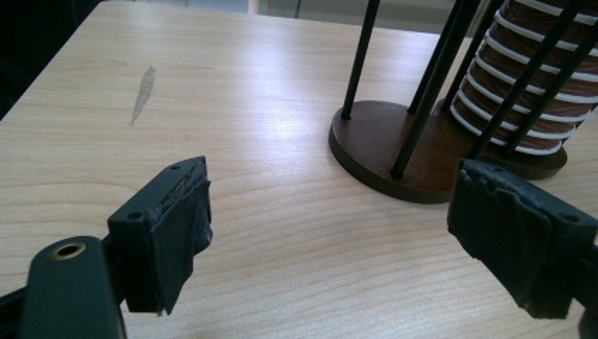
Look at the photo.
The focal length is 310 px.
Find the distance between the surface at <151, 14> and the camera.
14.7 inches
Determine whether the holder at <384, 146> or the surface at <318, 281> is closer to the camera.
the surface at <318, 281>
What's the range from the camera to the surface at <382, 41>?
17.5 inches
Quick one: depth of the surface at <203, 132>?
8.2 inches
